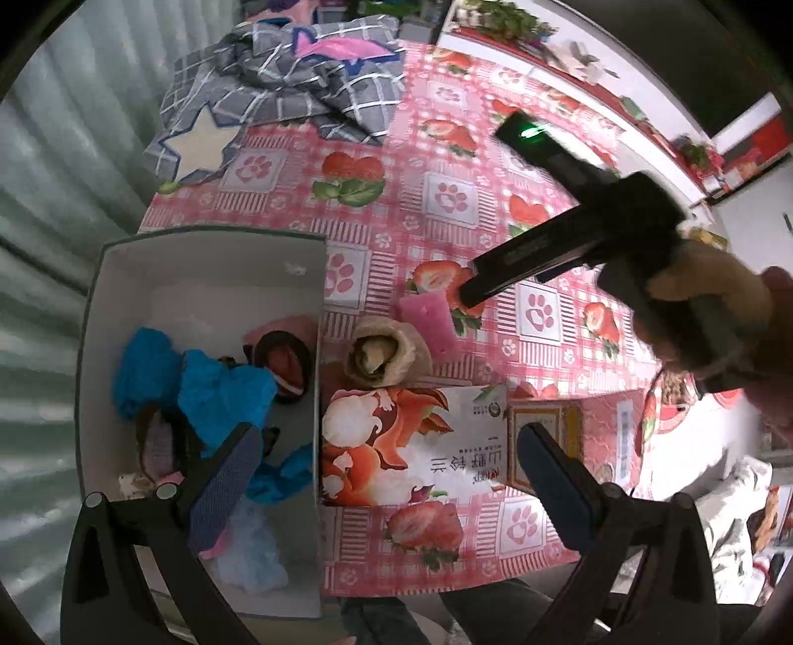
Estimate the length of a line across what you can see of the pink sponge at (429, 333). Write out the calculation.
Actual size ≈ 6.9 cm
Endpoints: (419, 295), (437, 363)
Size in pixels = √((437 − 419)² + (363 − 295)²) = 70 px
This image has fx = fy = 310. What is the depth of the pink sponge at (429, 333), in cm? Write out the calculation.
Distance = focal length × actual size / size in pixels = 310 × 6.9 / 70 = 30.6 cm
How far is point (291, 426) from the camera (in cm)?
25.7
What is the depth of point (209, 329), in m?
0.258
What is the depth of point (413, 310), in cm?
28.2
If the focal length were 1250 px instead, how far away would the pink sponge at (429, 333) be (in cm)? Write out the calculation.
Distance = focal length × actual size / size in pixels = 1250 × 6.9 / 70 = 123.2 cm
